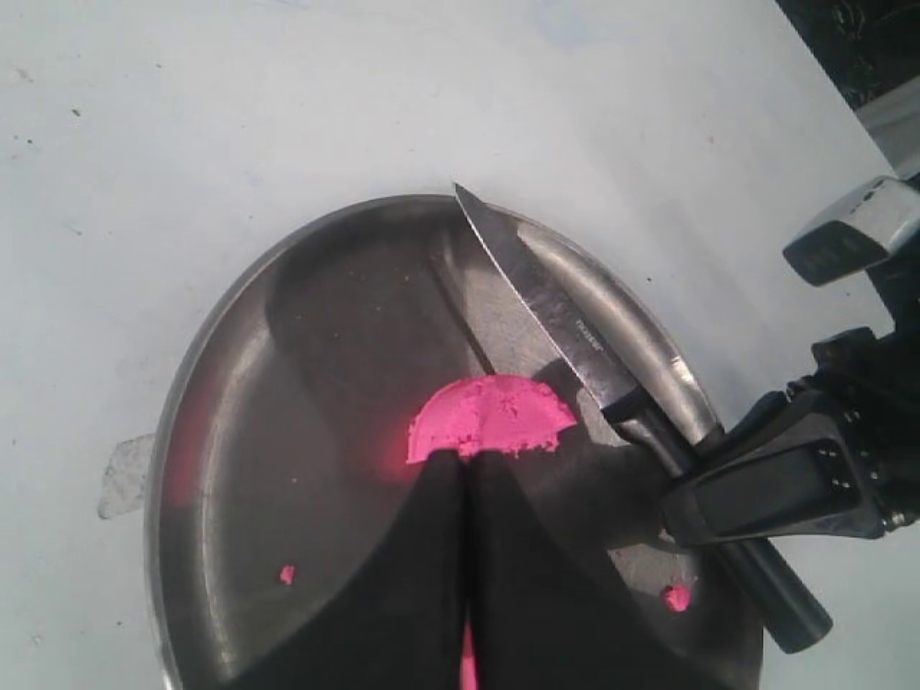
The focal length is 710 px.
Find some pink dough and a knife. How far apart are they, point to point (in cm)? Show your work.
Pink dough: at (506, 413), depth ≈ 26.2 cm
Knife: at (797, 618), depth ≈ 25.4 cm
Difference in the image plane ≈ 12.5 cm
Depth difference = 26.2 - 25.4 = 0.8 cm
Distance = √(difference in the image plane² + depth difference²) = √(12.5² + 0.8²) = 12.5 cm
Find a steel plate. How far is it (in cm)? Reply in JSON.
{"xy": [378, 305], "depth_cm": 28.4}
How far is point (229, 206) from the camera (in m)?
0.27
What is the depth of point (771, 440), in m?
0.24
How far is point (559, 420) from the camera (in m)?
0.28
